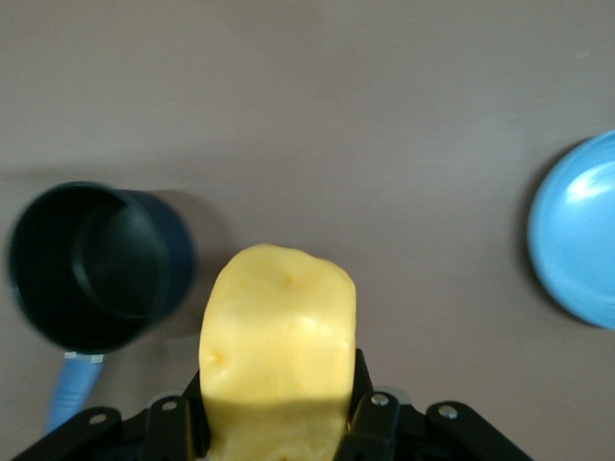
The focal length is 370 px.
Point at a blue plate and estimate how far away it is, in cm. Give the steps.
Pixel: (571, 226)
Opposite edges: (571, 151), (571, 312)
Span in the image = 312 - 151 = 161 px
Actual span ≈ 15.8 cm
Distance from the camera = focal length × actual span / span in the image = 370 × 15.8 / 161 = 36.3 cm
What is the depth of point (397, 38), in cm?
38.7
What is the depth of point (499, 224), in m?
0.384
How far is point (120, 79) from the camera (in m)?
0.431
